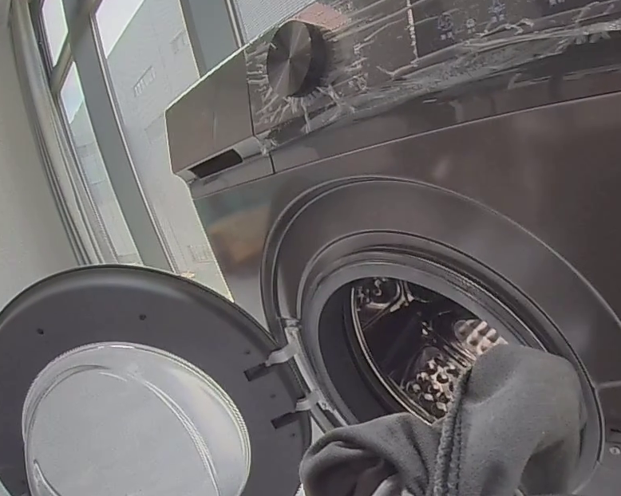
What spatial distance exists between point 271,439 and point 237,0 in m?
1.438

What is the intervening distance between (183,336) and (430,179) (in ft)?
1.154

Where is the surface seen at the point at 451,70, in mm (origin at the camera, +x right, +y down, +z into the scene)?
(78, -107, 226)

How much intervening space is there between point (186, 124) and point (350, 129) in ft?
0.874

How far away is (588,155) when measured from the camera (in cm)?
18.9

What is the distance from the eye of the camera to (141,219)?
9.304ft

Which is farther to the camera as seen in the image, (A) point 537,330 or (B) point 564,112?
(A) point 537,330

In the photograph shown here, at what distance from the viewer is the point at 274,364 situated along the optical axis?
1.721 feet

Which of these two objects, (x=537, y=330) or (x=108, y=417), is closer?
(x=537, y=330)

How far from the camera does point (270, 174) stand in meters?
0.408

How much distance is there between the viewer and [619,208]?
18.6 centimetres

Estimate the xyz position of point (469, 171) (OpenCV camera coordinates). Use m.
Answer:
(0.100, -0.051, 0.250)

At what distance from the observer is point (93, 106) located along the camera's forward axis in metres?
2.686

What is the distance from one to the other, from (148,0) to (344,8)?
2.107 metres

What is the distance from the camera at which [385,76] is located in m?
0.260

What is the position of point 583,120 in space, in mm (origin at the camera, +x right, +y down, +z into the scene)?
(142, -71, 184)

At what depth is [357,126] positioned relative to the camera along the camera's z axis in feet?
0.996

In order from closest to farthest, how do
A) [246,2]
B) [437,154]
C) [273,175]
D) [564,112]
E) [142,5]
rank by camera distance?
[564,112] → [437,154] → [273,175] → [246,2] → [142,5]

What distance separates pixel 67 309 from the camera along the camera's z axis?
1.543 feet

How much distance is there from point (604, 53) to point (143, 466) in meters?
0.597

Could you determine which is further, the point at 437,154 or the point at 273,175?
the point at 273,175

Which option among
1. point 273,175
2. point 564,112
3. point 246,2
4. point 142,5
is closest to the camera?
point 564,112

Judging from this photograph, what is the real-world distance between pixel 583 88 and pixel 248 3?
56.97 inches
